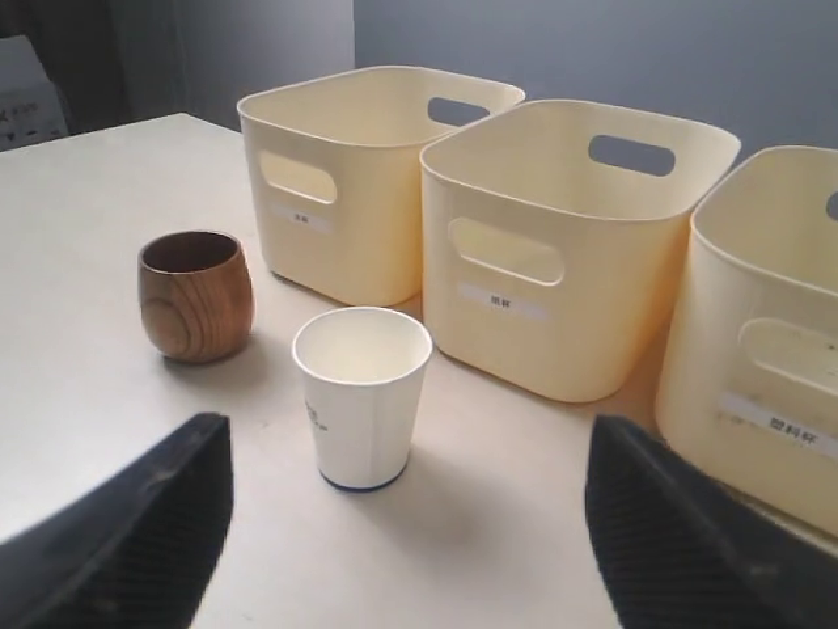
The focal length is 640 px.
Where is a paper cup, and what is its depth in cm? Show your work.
Location: (359, 357)
Endpoints: (331, 483), (371, 307)
Span in pixels = sqrt((371 - 331)^2 + (483 - 307)^2) = 180 px
Real span ≈ 10.1 cm
Depth = focal length * real span / span in pixels = 640 * 10.1 / 180 = 35.9 cm
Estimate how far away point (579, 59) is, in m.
0.89
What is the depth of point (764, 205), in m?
0.48
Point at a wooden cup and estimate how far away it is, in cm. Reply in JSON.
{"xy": [197, 291], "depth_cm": 41.7}
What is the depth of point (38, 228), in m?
0.64
